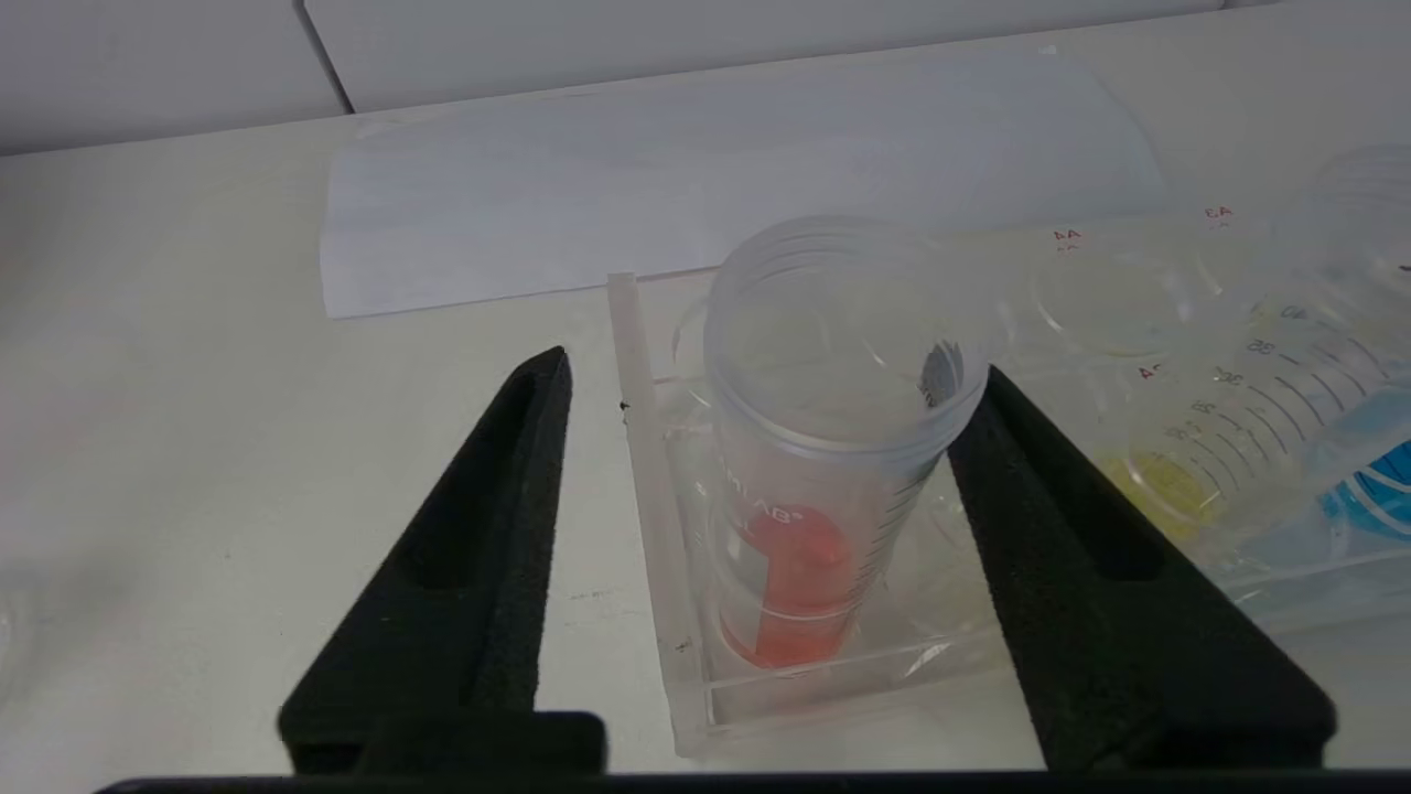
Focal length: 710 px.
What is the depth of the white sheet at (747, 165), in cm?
27.2
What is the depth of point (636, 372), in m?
0.218
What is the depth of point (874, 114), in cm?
28.5
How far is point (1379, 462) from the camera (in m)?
0.151
